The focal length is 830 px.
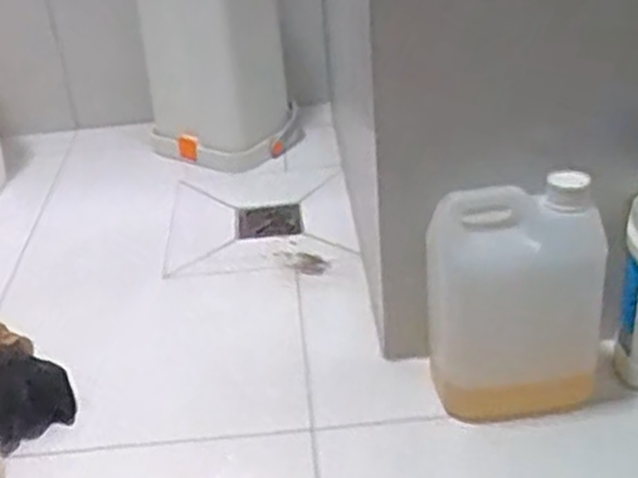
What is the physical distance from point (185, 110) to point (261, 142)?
0.520 ft

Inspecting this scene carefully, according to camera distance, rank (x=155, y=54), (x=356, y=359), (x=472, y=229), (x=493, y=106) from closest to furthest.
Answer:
(x=472, y=229) < (x=356, y=359) < (x=493, y=106) < (x=155, y=54)

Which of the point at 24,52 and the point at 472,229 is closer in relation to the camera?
the point at 472,229

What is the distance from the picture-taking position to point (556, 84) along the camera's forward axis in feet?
3.513

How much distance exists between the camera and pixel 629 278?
80.9 centimetres

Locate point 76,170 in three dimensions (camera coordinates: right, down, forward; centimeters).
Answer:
(-42.6, -12.1, 143.0)

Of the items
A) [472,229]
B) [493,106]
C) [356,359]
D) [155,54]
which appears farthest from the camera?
[155,54]

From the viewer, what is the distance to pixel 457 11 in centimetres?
85.5

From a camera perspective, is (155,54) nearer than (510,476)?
No

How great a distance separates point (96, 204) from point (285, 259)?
1.356ft

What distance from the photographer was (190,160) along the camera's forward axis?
139.1 cm

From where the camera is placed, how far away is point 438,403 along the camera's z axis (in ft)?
2.773

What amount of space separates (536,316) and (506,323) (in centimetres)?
3.1

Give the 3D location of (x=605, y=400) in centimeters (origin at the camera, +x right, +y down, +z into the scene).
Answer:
(29.7, 16.8, 88.2)

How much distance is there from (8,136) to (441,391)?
1.012 metres

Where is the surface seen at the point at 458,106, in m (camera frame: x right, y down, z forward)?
(0.191, -0.183, 1.160)

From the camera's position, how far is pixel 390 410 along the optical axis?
0.875 meters

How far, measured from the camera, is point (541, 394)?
834mm

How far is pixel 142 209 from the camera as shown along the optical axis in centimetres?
133.4

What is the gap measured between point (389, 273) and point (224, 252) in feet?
1.163

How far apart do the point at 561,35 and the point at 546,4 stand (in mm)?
79

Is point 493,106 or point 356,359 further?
point 493,106

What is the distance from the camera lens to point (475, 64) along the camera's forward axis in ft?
3.606
